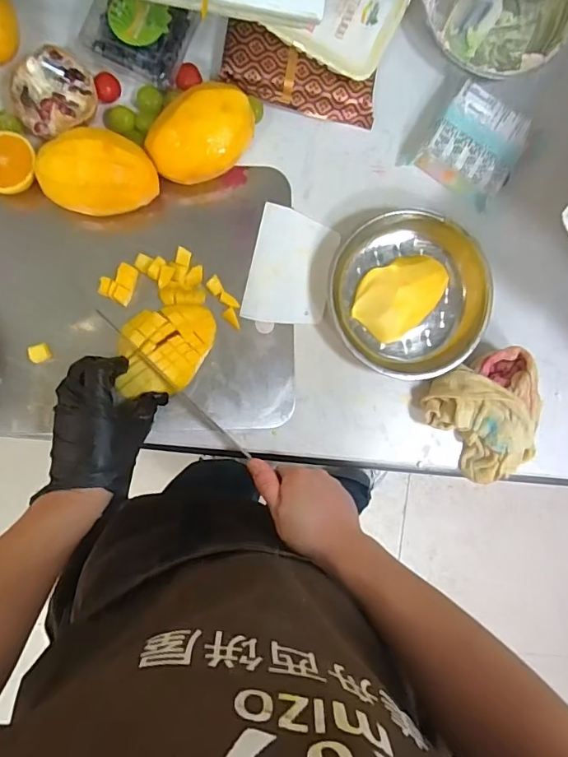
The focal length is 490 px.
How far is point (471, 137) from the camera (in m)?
0.553
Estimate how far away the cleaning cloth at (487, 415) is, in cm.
56.3
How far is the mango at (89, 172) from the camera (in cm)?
51.2
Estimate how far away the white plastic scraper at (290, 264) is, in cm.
56.0
